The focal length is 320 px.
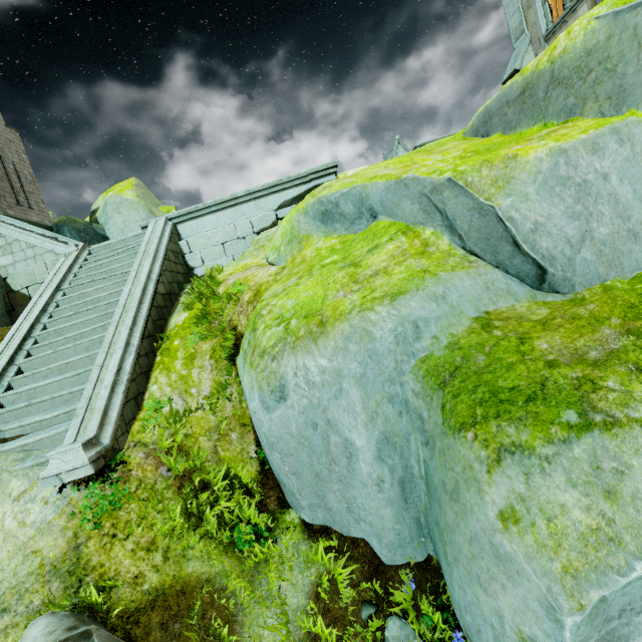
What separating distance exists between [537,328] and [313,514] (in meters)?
3.56

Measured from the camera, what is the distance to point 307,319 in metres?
4.36

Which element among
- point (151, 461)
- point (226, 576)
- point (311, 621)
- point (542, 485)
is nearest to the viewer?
point (542, 485)

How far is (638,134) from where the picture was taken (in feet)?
12.1

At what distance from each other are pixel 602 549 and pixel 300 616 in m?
3.02

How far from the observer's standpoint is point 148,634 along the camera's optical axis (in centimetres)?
330

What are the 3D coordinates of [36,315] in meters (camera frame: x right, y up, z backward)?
(-6.36, 0.12, -7.18)

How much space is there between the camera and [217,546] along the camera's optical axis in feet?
13.4

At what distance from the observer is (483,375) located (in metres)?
3.12

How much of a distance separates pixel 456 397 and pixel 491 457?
61cm

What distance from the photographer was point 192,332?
21.2 ft

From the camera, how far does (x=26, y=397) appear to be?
19.0 feet

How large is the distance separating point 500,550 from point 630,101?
539cm

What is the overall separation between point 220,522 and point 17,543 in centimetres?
231

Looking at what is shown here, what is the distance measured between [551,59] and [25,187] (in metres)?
32.5

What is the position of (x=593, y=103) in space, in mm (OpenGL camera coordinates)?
(3788, 3021, -4465)

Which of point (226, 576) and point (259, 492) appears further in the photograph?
point (259, 492)

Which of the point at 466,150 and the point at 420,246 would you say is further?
the point at 466,150

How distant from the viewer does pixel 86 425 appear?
15.4ft

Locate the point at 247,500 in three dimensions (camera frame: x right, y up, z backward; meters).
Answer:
(-1.02, -2.48, -4.44)

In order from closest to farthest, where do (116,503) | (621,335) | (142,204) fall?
1. (621,335)
2. (116,503)
3. (142,204)

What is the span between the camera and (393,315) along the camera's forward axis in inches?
146
